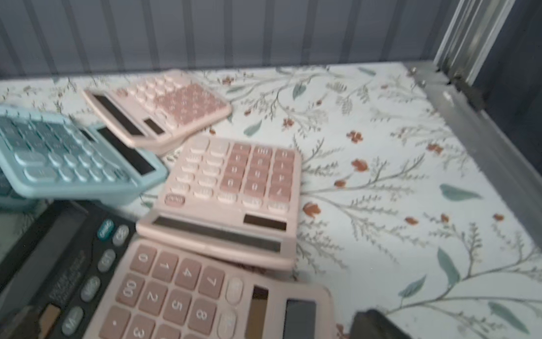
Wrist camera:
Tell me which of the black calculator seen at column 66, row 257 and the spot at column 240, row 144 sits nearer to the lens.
black calculator seen at column 66, row 257

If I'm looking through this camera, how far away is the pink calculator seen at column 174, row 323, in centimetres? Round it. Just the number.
22

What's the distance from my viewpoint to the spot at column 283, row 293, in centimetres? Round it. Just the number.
24

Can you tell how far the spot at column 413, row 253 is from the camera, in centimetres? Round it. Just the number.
31

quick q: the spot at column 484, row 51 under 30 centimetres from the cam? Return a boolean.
false

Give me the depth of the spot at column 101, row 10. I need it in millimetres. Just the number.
396

